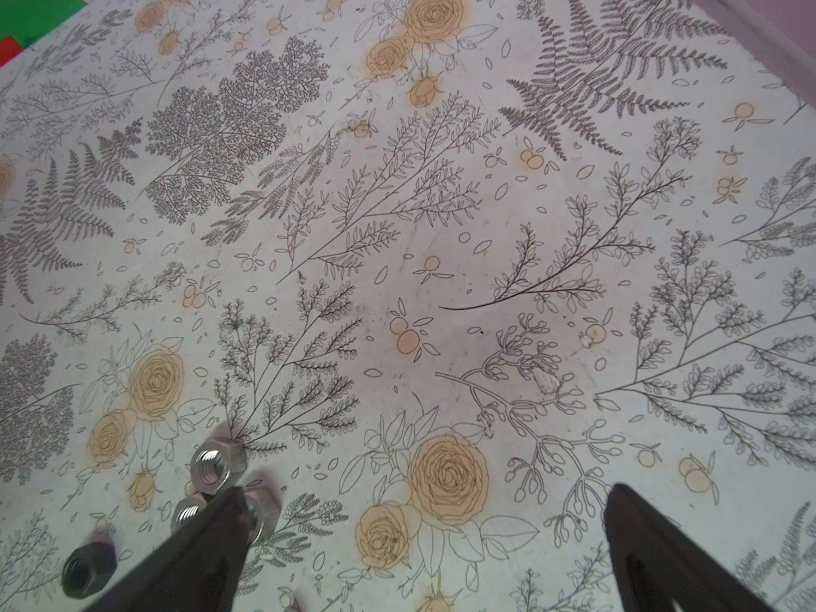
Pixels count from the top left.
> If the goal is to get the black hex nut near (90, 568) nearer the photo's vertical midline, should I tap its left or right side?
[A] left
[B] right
A
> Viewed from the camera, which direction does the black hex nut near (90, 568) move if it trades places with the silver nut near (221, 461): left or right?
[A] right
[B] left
A
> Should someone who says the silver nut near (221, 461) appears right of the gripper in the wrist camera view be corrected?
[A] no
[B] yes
B
